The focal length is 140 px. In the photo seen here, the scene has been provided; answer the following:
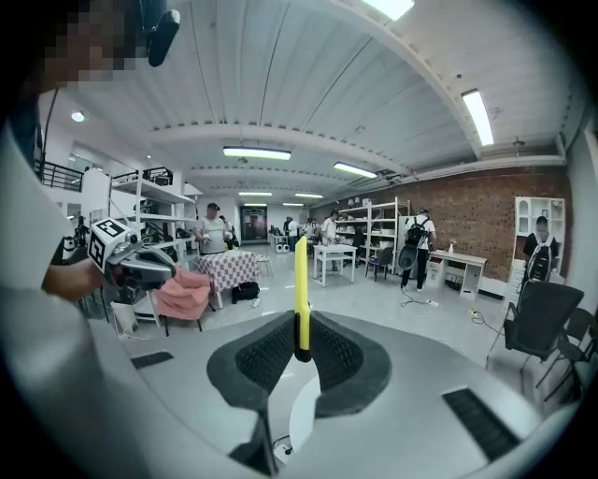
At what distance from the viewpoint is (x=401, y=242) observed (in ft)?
12.101

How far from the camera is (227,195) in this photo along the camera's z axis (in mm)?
6849

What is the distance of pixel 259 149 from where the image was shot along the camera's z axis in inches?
99.11

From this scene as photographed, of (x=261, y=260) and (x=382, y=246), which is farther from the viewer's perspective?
(x=382, y=246)

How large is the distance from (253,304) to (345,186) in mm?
5696

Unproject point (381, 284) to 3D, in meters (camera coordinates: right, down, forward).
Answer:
(2.055, 1.088, 3.225)

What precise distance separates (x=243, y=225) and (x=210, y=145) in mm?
4667

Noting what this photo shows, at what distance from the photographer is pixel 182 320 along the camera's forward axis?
1.685 m

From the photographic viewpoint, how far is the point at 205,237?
7.978ft

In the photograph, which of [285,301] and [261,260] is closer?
[285,301]

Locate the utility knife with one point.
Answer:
(301, 281)

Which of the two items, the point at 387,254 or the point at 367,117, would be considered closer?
the point at 367,117

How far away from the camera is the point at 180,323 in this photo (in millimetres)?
1610

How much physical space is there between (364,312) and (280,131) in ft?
12.313

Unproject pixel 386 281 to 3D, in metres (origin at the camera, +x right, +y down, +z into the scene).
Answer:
(2.345, 1.071, 3.456)

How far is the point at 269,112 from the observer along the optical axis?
75.31 inches

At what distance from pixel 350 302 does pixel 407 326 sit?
1.093 meters

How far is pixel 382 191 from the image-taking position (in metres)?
4.931
